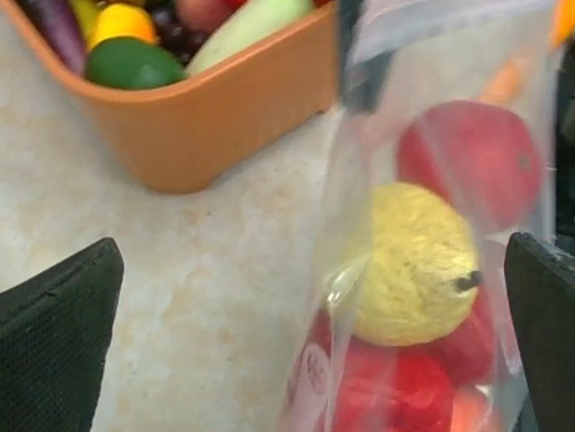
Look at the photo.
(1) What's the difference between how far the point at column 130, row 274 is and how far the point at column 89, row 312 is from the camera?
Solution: 41.4 cm more distance.
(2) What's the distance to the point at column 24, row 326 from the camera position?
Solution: Depth: 10.0 cm.
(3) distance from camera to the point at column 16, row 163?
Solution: That's 59.2 cm.
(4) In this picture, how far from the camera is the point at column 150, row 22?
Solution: Roughly 53.7 cm from the viewpoint.
